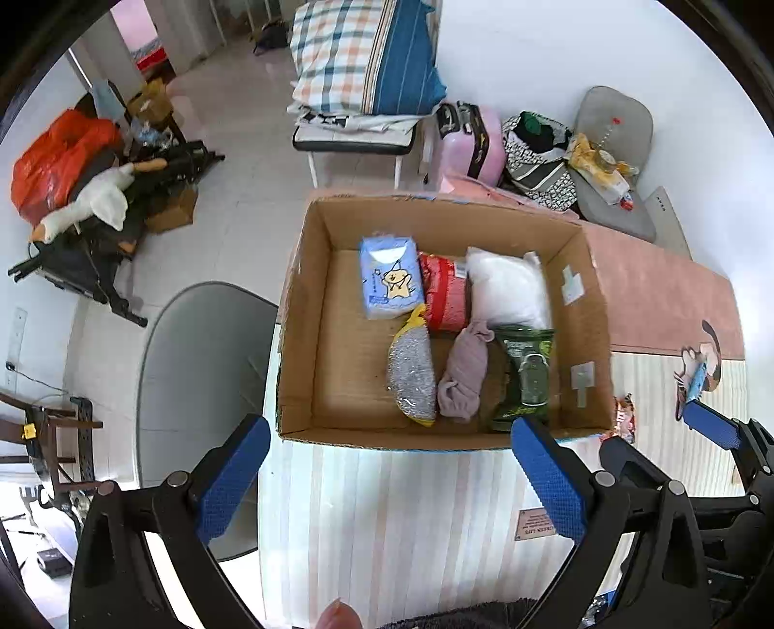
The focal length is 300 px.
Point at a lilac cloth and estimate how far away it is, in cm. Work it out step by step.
Pixel: (466, 366)
Endpoints: (453, 418), (474, 321)
Span in the image = √((474 - 453)² + (418 - 321)²) = 99 px
Physical span ≈ 10.8 cm
Distance = focal length × physical span / span in the image = 300 × 10.8 / 99 = 32.7 cm
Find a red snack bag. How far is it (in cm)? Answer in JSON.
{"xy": [444, 276], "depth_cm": 34.6}
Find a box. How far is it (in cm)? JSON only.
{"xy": [178, 213], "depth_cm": 116.9}
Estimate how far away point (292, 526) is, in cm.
29.9
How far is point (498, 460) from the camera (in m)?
0.326
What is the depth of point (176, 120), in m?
1.598
